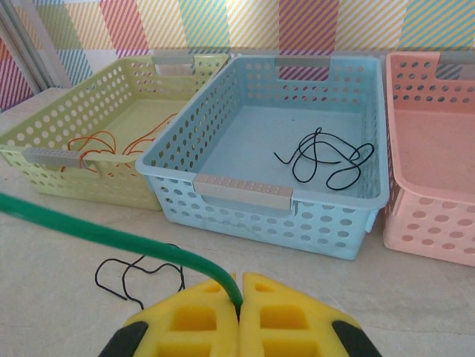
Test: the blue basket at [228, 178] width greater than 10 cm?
Yes
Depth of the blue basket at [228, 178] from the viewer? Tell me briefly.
Maybe 23.0 cm.
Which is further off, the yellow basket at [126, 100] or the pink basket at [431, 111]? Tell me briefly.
Probably the yellow basket.
